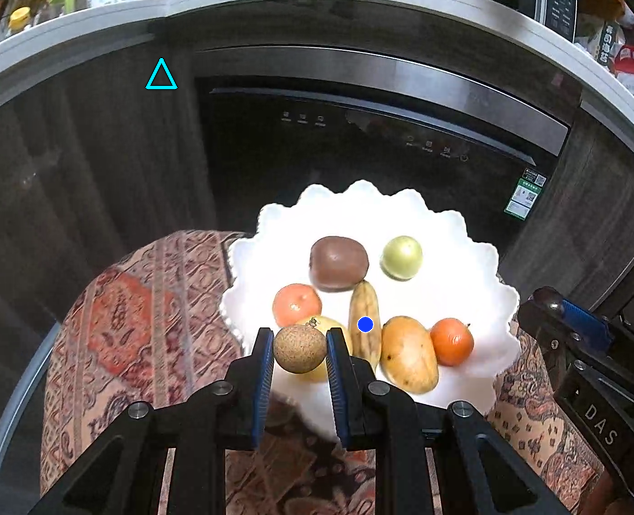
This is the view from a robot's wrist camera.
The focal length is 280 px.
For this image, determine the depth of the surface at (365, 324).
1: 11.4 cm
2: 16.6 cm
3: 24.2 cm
3
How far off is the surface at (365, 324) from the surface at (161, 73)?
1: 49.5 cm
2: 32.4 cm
1
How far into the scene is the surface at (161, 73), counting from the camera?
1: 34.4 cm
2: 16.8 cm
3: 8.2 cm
1
